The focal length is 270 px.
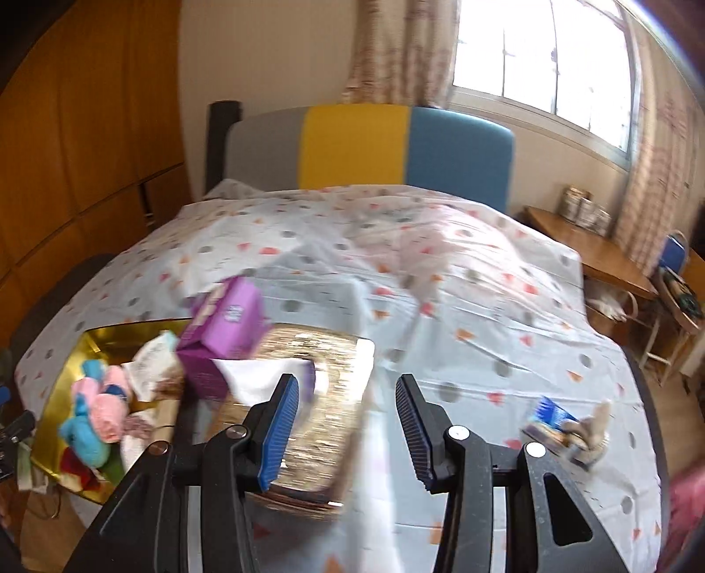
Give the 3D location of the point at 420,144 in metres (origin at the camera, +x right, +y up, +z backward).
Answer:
(0.250, 0.549, -0.765)

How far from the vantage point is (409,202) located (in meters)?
0.725

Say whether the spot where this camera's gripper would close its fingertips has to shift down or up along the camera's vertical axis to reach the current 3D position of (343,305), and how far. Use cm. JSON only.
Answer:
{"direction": "up", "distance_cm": 4.1}

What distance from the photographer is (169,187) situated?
3.865 feet

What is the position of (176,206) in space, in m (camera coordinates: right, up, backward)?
(-0.983, 0.592, -1.267)

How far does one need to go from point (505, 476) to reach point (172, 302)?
1.767ft

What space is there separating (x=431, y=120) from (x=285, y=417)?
0.981 m

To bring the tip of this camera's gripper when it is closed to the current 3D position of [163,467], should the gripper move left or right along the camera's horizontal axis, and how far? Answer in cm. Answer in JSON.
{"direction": "left", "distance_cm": 5.3}

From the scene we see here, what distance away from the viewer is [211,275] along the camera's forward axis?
498 millimetres

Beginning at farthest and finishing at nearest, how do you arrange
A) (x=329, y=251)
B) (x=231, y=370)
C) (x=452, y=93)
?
1. (x=452, y=93)
2. (x=329, y=251)
3. (x=231, y=370)

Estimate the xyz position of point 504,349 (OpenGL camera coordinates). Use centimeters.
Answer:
(25.0, -6.6, -37.2)

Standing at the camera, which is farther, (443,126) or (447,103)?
(447,103)

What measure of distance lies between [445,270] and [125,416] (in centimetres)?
52.9

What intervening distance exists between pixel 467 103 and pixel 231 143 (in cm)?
103.8

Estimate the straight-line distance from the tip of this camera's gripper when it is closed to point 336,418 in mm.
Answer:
81

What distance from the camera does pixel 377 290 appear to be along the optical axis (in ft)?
1.579

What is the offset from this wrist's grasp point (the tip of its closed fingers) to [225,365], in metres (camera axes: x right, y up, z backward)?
(-0.094, -0.008, -0.063)

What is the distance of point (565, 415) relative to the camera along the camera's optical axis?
0.249m

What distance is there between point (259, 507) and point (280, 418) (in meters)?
0.212

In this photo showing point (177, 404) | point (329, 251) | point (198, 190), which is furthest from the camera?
point (198, 190)

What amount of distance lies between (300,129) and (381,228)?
1.812 feet

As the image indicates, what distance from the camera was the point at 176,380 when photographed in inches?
11.69

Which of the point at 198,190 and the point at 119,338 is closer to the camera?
the point at 119,338

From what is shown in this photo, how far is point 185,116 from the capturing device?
3.478 feet

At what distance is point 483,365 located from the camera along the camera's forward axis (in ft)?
1.163

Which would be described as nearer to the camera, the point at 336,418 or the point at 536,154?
the point at 336,418

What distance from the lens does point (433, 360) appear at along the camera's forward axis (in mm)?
361
